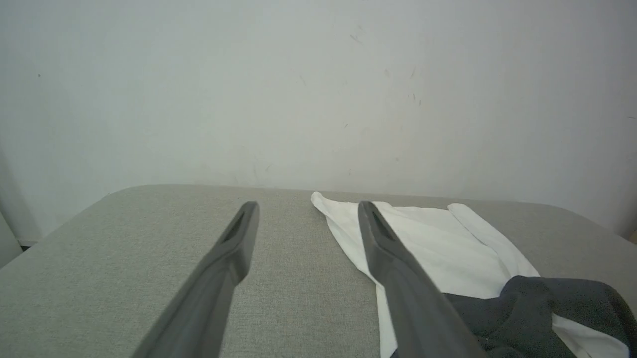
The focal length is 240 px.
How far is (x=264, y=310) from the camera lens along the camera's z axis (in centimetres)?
25.1

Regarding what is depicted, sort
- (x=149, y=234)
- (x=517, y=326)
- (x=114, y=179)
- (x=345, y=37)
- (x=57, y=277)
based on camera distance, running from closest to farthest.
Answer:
(x=517, y=326) → (x=57, y=277) → (x=149, y=234) → (x=345, y=37) → (x=114, y=179)

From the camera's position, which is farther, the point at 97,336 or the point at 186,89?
the point at 186,89

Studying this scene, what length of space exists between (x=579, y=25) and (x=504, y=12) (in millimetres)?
206

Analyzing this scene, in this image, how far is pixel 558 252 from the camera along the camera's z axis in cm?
36.7

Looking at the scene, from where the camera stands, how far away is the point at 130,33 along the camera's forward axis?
0.528 m

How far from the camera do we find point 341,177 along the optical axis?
694 millimetres

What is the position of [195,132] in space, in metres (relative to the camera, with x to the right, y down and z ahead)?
(-0.312, -0.106, 0.630)

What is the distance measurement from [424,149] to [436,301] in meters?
0.671

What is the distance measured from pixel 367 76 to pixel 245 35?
293mm

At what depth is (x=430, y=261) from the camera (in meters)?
0.324

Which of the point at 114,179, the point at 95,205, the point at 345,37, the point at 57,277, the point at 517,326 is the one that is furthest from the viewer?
the point at 114,179

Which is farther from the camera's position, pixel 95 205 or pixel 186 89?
pixel 186 89

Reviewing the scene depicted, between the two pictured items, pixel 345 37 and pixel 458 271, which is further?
pixel 345 37

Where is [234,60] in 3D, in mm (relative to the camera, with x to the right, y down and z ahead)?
(-190, -261, 561)

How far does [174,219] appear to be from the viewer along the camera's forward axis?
399mm

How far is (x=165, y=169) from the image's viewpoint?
2.199 feet

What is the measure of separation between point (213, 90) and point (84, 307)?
483 millimetres

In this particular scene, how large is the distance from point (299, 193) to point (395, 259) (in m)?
0.442

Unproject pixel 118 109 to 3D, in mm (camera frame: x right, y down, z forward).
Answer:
(-495, -162, 597)

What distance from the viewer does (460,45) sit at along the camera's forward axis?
0.559m

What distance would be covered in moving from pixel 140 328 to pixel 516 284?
386 mm

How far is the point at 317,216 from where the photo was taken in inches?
16.49
